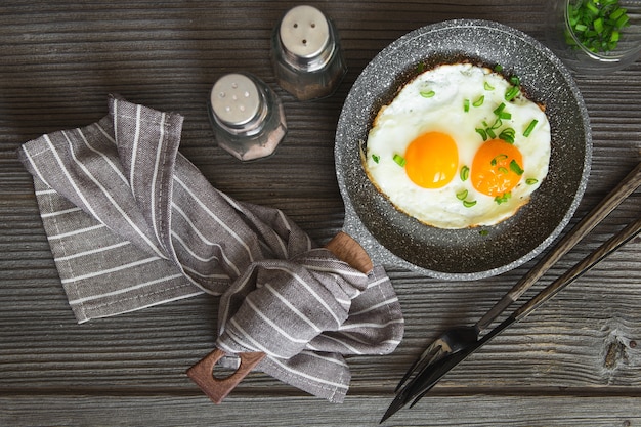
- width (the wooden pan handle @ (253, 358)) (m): 0.03
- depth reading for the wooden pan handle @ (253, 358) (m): 0.62
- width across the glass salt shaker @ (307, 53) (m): 0.05
